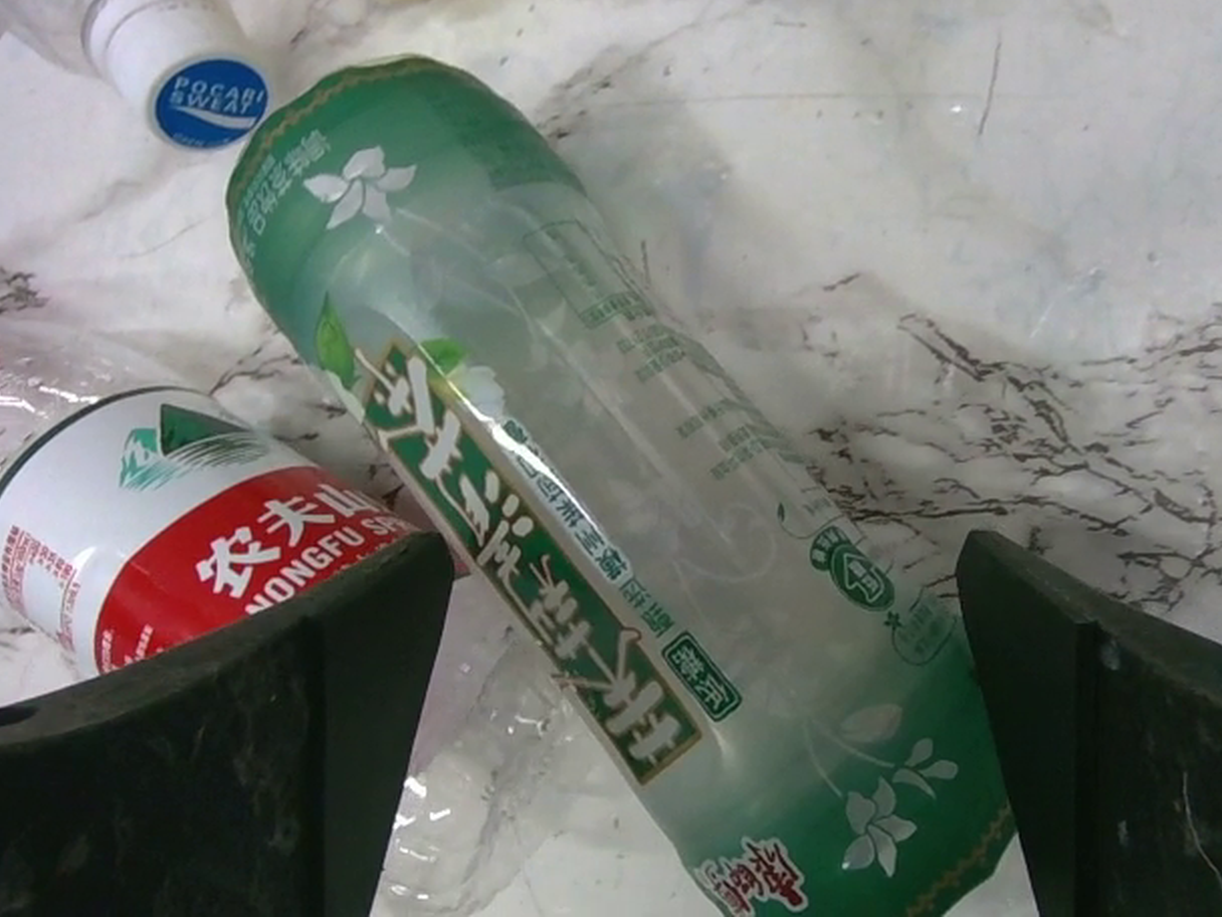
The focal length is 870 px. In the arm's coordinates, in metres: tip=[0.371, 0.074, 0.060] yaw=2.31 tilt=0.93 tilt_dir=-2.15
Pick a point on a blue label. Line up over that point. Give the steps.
Blue label: pixel (214, 101)
Where the gripper would land: (698, 547)
Error right in the image: about -0.118 m
Error up in the image: about 0.096 m
Image right, in the arm's axes = (cos(yaw), sin(yaw)) = (cos(2.31), sin(2.31)) = (-0.674, 0.739)
Image up, in the arm's axes = (-sin(yaw), cos(yaw)) = (-0.739, -0.674)
Move = error right * image right + error up * image up = -0.118 * (-0.674, 0.739) + 0.096 * (-0.739, -0.674) = (0.009, -0.152) m
Target = tip + move = (0.371, 0.074) + (0.009, -0.152) = (0.380, -0.078) m
Length of the move = sqrt(0.009^2 + (-0.152)^2) = 0.152 m
Lined up to begin with (within 0.02 m)? 0.152 >= 0.02, so no
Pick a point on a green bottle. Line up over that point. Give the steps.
Green bottle: pixel (770, 676)
Where the gripper would land: (698, 547)
Error right in the image: about 0.017 m
Error up in the image: about -0.018 m
Image right, in the arm's axes = (cos(yaw), sin(yaw)) = (cos(2.31), sin(2.31)) = (-0.674, 0.739)
Image up, in the arm's axes = (-sin(yaw), cos(yaw)) = (-0.739, -0.674)
Move = error right * image right + error up * image up = 0.017 * (-0.674, 0.739) + (-0.018) * (-0.739, -0.674) = (0.002, 0.025) m
Target = tip + move = (0.371, 0.074) + (0.002, 0.025) = (0.373, 0.099) m
Length of the move = sqrt(0.002^2 + 0.025^2) = 0.025 m
Lined up to begin with (within 0.02 m)? 0.025 >= 0.02, so no
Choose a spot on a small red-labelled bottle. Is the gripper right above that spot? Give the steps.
Small red-labelled bottle: pixel (137, 519)
Where the gripper would land: (698, 547)
Error right in the image: about -0.113 m
Error up in the image: about 0.003 m
Image right, in the arm's axes = (cos(yaw), sin(yaw)) = (cos(2.31), sin(2.31)) = (-0.674, 0.739)
Image up, in the arm's axes = (-sin(yaw), cos(yaw)) = (-0.739, -0.674)
Move = error right * image right + error up * image up = -0.113 * (-0.674, 0.739) + 0.003 * (-0.739, -0.674) = (0.074, -0.086) m
Target = tip + move = (0.371, 0.074) + (0.074, -0.086) = (0.445, -0.012) m
Length of the move = sqrt(0.074^2 + (-0.086)^2) = 0.113 m
Lined up (within 0.02 m)? 0.113 >= 0.02, so no
